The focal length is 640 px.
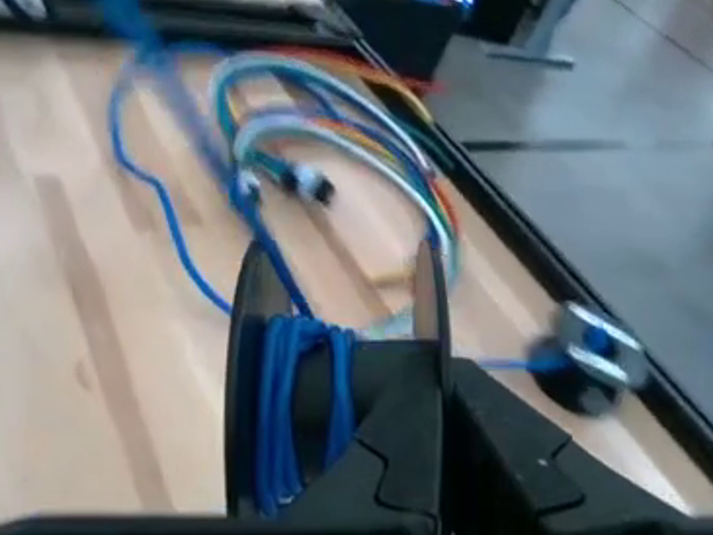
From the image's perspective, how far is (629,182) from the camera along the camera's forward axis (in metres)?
2.61

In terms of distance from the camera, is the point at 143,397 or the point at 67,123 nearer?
the point at 143,397

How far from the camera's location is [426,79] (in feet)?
8.01

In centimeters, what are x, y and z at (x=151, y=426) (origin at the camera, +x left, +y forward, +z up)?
(9.4, 29.1, -7.3)

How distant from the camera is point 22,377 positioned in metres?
0.29

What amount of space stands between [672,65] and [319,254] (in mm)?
4440

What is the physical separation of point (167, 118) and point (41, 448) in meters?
0.27

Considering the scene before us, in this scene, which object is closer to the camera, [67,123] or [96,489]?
[96,489]

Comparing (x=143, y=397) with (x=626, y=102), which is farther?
(x=626, y=102)

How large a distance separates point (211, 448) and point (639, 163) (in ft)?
9.54

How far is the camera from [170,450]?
0.29 m

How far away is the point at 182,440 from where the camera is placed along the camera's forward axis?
29.1 cm

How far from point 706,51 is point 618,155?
255.5 cm

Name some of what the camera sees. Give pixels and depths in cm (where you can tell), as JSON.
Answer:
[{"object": "black disc", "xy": [264, 309], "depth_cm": 12.7}, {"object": "cord", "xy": [280, 407]}]

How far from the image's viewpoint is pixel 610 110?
316.2 centimetres

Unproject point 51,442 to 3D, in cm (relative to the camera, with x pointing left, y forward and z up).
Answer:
(13.0, 27.2, -7.5)

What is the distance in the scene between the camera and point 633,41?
4.15 m

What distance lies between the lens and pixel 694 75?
4.11 metres
